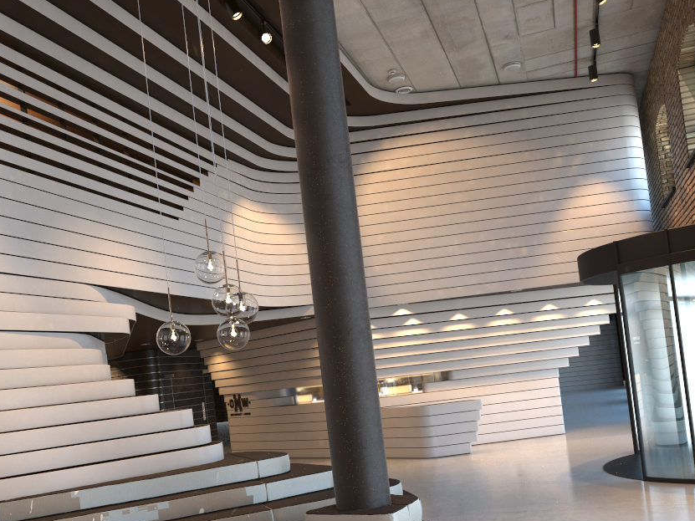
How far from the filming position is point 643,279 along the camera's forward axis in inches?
332

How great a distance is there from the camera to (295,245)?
13013 millimetres

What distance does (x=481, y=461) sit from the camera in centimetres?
1140

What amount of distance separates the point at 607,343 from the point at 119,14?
24.2 m

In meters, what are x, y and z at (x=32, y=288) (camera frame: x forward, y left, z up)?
(7.03, 3.05, -0.26)

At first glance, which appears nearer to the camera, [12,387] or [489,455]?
[12,387]

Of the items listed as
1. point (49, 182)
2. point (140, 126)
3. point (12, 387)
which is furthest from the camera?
point (140, 126)

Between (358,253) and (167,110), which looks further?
(167,110)

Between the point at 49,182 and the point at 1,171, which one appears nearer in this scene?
the point at 1,171

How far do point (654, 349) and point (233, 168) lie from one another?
22.7 feet

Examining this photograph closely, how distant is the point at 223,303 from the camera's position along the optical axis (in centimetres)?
360

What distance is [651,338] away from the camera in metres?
8.33

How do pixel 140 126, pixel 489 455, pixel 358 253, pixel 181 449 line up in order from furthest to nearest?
pixel 489 455 > pixel 140 126 > pixel 181 449 > pixel 358 253

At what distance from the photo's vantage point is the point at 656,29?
11.6m

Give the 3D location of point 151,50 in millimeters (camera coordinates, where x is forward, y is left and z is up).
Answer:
(8849, 2280, 2421)

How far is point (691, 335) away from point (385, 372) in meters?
6.33

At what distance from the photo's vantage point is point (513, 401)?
14.0 m

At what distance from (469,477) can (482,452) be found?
2.57 m

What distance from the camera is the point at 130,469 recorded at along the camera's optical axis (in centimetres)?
623

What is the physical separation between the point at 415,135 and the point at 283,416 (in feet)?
20.4

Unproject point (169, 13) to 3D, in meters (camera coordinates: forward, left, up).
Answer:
(8.46, 1.97, 2.70)

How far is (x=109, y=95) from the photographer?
9.02 m

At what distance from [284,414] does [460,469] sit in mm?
5174
